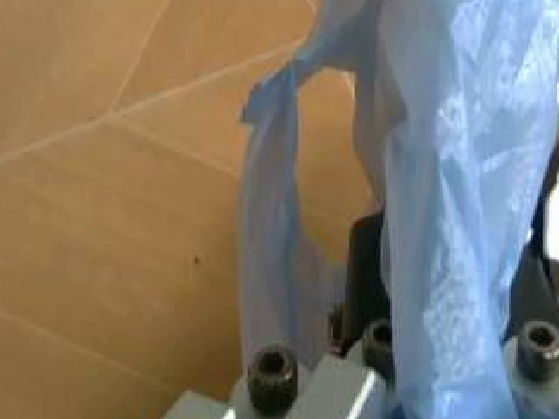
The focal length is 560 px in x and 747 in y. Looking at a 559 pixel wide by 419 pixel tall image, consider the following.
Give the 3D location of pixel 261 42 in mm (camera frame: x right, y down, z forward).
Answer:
(-15, -120, 543)

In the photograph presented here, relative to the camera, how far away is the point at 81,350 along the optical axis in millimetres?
437

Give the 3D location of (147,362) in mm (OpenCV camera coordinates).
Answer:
(-94, 84, 435)

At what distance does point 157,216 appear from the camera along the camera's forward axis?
0.476m

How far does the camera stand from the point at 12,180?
482 millimetres

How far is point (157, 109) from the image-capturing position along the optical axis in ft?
1.677

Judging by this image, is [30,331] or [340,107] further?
[340,107]

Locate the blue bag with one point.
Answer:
(464,183)

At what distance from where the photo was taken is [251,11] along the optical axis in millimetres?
556

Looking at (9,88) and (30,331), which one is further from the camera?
(9,88)

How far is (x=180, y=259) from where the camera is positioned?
0.464 metres

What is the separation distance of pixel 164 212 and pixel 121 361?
94 mm

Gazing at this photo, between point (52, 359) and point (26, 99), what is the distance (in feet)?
0.569

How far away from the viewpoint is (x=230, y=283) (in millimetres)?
457

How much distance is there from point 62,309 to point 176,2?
236mm

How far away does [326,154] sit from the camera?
50.2cm

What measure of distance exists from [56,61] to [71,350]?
7.78 inches

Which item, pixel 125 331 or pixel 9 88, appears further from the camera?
pixel 9 88
